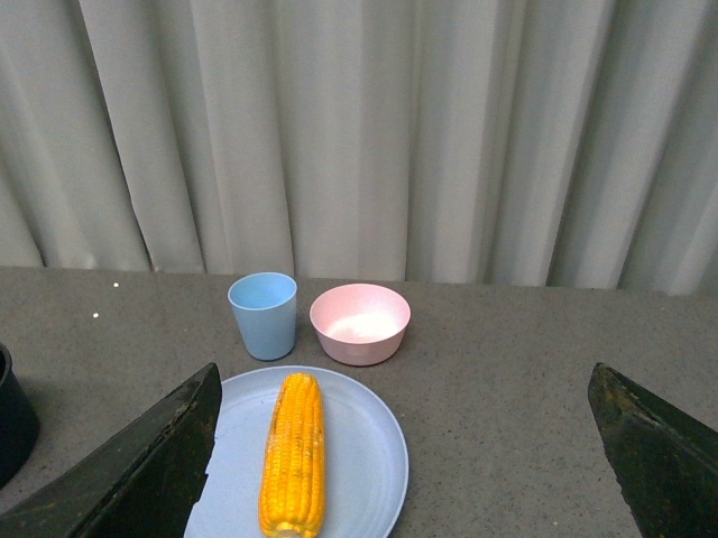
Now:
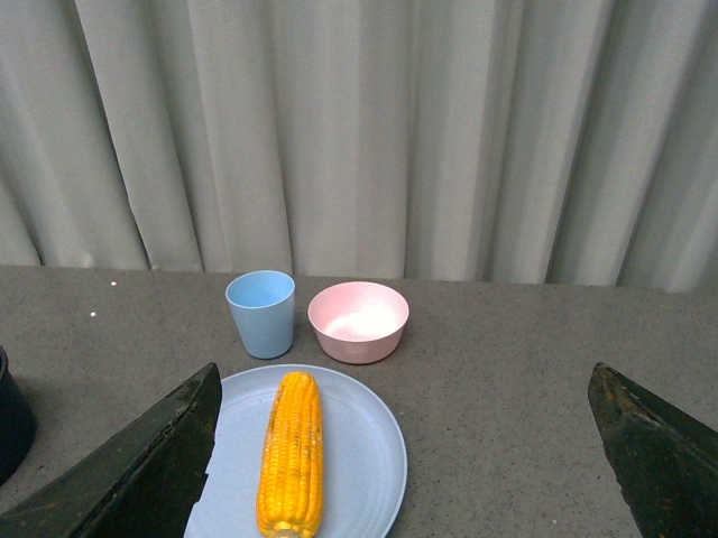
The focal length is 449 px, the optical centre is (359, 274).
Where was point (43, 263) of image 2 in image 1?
[46, 265]
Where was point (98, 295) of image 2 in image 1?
[100, 296]
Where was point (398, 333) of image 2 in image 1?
[400, 335]
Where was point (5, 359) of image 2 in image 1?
[8, 359]
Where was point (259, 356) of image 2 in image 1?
[261, 358]
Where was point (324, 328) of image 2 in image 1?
[326, 330]
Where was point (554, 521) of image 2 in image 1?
[555, 523]
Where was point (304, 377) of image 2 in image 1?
[306, 378]
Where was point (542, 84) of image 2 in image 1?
[543, 88]
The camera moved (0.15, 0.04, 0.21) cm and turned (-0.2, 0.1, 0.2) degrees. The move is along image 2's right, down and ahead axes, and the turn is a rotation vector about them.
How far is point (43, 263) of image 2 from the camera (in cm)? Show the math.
Same point in image 1: (46, 265)
Lens distortion: small
With the camera's turn undone = (46, 265) rotated by (0.2, -0.1, -0.2) degrees = (45, 265)
Disparity in x = 45 - 43 = 2 px, too small to triangulate
Depth: about 74.3 cm
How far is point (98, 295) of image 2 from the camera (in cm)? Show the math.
Same point in image 1: (100, 296)
Lens distortion: small
With the camera's turn undone = (100, 296) rotated by (0.2, -0.1, -0.2) degrees = (99, 295)
Disparity in x = 99 - 98 = 1 px, too small to triangulate
Depth: about 64.9 cm
